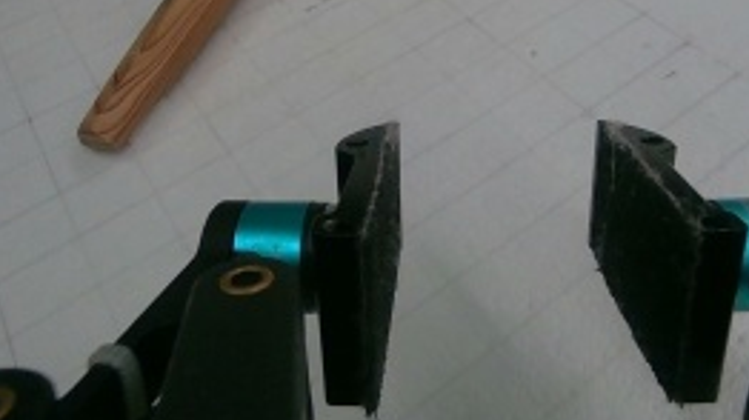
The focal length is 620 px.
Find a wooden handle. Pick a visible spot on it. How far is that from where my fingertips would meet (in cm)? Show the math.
Where the fingertips would meet: at (484, 186), depth ≈ 11.2 cm
Wooden handle: at (195, 4), depth ≈ 21.2 cm
Forward = object depth − fingertip depth = 21.2 − 11.2 = 10.0 cm
Right of the fingertips ≈ -9.0 cm
Down from the fingertips ≈ -5.7 cm
Distance = √(forward² + right² + down²) = √(10.0² + (-9.0)² + (-5.7)²) = 14.6 cm
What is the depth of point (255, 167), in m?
0.188
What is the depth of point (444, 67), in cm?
20.9
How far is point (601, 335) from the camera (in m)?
0.147
